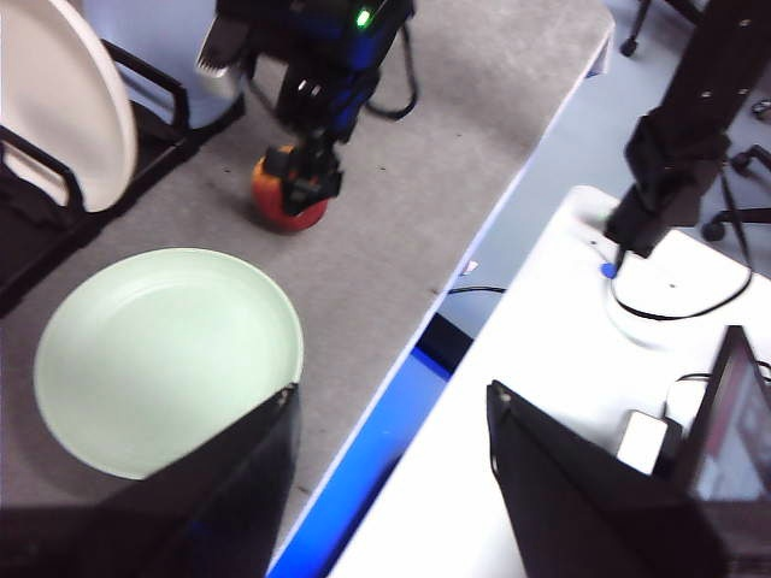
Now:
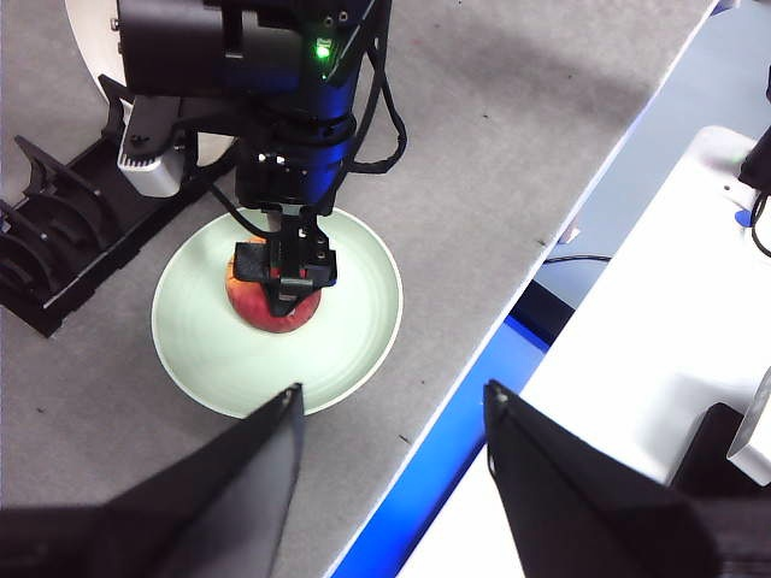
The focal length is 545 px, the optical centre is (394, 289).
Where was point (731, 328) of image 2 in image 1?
[598, 369]
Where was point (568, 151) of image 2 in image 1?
[458, 205]
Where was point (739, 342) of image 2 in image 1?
[604, 382]
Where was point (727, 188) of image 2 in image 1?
[594, 243]
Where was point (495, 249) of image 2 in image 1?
[392, 298]
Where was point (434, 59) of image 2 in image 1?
hidden
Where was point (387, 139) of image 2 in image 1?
hidden
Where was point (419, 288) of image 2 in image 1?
[320, 336]
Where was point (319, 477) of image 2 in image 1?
hidden
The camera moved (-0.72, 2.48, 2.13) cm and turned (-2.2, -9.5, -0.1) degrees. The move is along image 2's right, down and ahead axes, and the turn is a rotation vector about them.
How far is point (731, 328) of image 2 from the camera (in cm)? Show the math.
Same point in image 1: (598, 369)
Lens distortion: small
With the camera's turn undone = (598, 369) rotated by (2.2, 9.5, 0.1) degrees = (707, 354)
Parallax in y = 354 - 328 = 26 px
Pixels from centre = 354 - 289 = 65 px
Depth = (focal length · move down - pixels from centre · move ahead) / parallax = (545 · 2.48 - 65 · 2.13) / 26 = (1351.6 - 138.45) / 26 = 1213.15 / 26 = 46.7 cm
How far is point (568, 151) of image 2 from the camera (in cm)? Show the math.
Same point in image 1: (458, 205)
Lens distortion: small
With the camera's turn undone = (458, 205) rotated by (2.2, 9.5, 0.1) degrees = (553, 180)
Parallax in y = 180 - 151 = 29 px
Pixels from centre = 180 - 289 = -109 px
Depth = (focal length · move down - pixels from centre · move ahead) / parallax = (545 · 2.48 - (-109) · 2.13) / 29 = (1351.6 - (-232.17)) / 29 = 1583.77 / 29 = 54.6 cm
